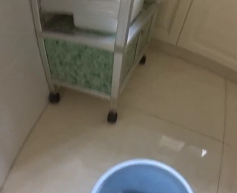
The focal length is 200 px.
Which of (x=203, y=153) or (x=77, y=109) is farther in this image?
(x=77, y=109)

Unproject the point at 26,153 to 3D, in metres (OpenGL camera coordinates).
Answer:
(-0.403, -0.219, -0.782)

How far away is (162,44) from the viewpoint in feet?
3.83

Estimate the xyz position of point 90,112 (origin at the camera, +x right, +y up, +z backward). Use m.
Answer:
(-0.129, -0.070, -0.930)

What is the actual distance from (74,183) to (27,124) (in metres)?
0.34

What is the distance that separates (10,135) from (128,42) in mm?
562

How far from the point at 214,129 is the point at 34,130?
2.754 ft

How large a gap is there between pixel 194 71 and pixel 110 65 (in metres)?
0.62

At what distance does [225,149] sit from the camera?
0.82m

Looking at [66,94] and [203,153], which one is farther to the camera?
[66,94]

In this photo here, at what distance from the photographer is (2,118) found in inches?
25.32

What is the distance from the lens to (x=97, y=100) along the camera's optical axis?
976 mm

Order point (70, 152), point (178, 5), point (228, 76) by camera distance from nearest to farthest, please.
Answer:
point (70, 152), point (178, 5), point (228, 76)

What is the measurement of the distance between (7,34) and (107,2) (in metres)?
0.31

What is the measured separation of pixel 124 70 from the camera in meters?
0.84

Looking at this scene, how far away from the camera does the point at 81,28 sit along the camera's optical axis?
666 millimetres

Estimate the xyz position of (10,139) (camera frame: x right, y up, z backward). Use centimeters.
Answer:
(-43.6, -14.1, -71.7)

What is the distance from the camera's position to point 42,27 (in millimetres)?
692

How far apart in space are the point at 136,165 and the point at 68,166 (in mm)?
376

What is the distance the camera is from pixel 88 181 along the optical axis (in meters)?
0.72

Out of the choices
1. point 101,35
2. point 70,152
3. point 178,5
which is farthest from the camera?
point 178,5

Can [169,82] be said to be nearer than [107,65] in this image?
No

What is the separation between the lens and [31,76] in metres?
0.76
